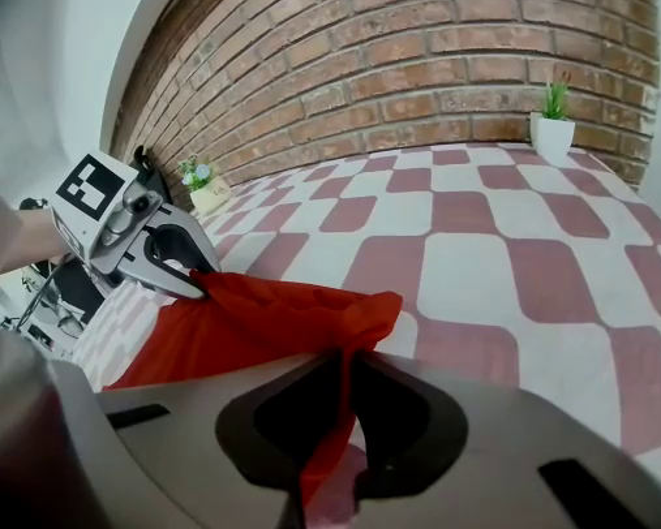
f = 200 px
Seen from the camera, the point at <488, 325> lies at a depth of 0.10 m.
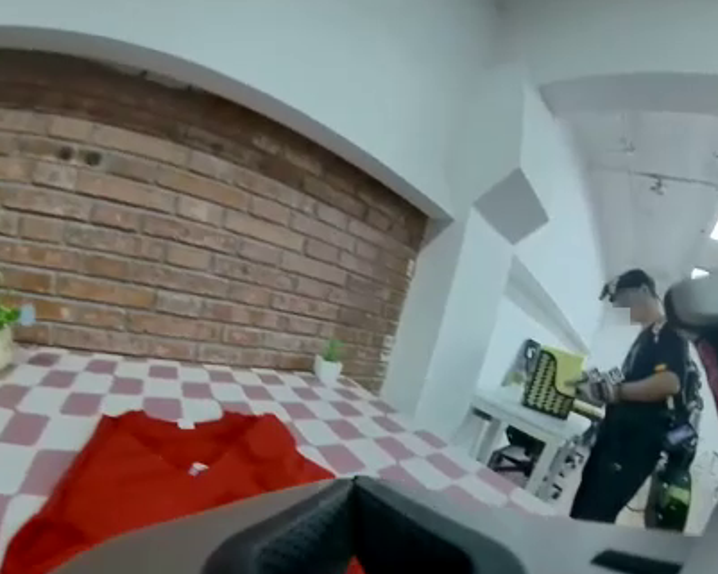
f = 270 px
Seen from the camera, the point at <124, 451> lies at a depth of 0.22 m.
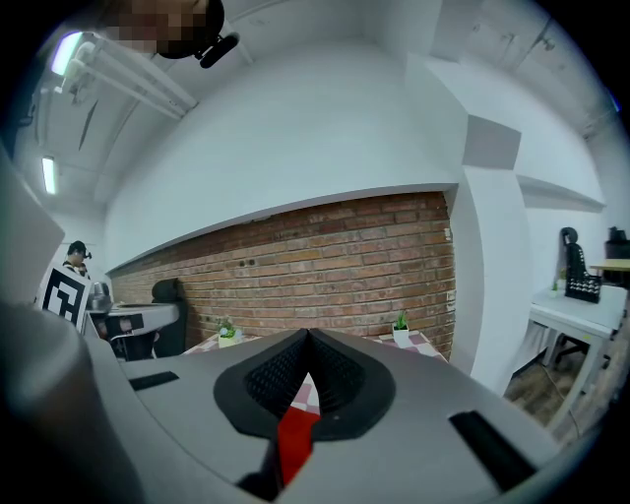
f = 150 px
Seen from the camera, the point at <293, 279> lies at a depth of 0.75 m.
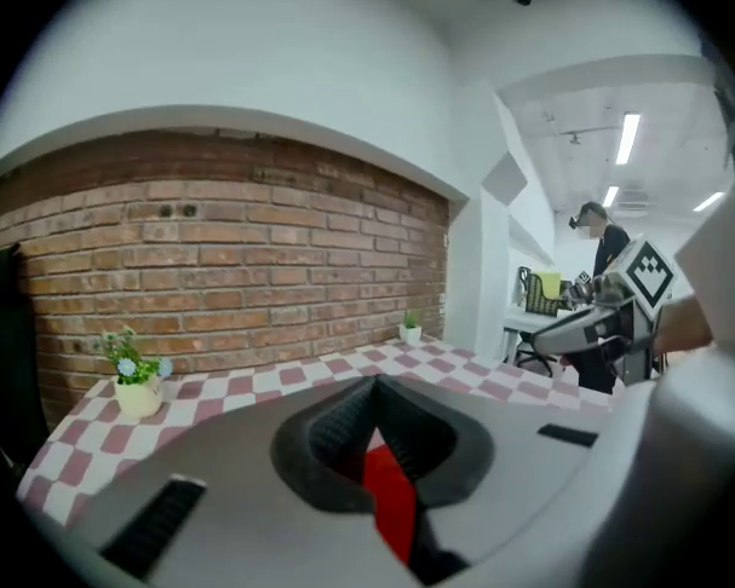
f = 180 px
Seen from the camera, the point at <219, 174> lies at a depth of 0.36 m.
